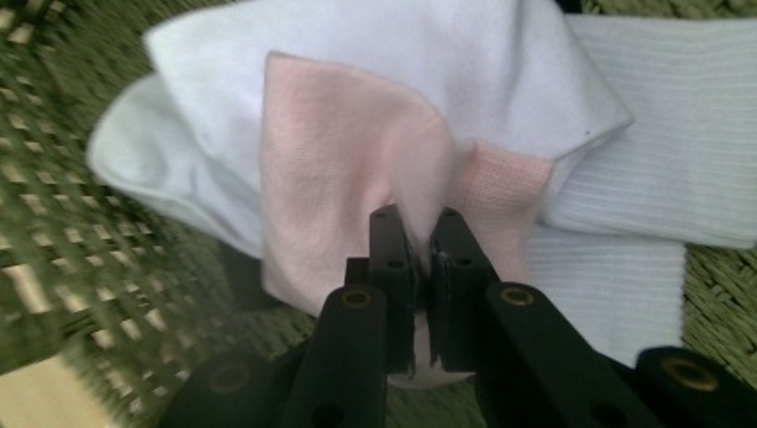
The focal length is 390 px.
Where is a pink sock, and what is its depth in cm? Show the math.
Position in the image: (341, 170)
Endpoints: (263, 178), (530, 227)
Apparent size = √((530 − 263)² + (227 − 178)²) = 271 px
Real size ≈ 7.3 cm
Depth = focal length × real size / apparent size = 390 × 7.3 / 271 = 10.5 cm
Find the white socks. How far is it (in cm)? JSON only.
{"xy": [645, 125], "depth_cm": 11.9}
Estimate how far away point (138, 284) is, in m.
0.141
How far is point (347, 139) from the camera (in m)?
0.105
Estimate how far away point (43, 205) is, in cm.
13.3
